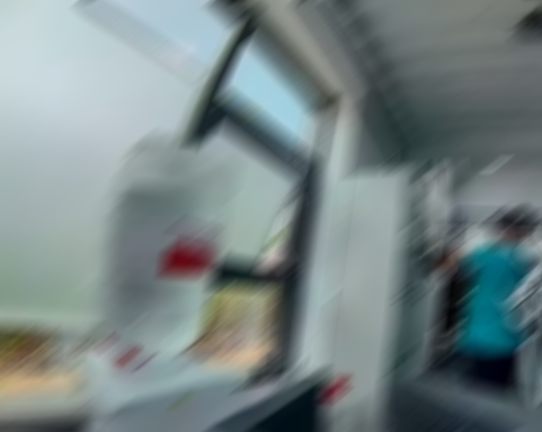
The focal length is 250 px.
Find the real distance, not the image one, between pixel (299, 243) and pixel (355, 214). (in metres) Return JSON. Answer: {"result_m": 0.44}
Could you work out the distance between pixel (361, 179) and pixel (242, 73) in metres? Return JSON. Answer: {"result_m": 0.99}
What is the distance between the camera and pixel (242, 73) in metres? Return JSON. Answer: {"result_m": 1.50}
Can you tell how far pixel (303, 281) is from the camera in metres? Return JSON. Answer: {"result_m": 1.66}
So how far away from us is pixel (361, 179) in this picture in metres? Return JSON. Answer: {"result_m": 1.56}
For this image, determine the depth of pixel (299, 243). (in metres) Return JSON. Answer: {"result_m": 1.71}
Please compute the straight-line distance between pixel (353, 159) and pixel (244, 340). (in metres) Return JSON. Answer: {"result_m": 1.46}
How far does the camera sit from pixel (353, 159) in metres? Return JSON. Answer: {"result_m": 1.74}
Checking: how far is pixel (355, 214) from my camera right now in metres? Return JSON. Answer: {"result_m": 1.52}
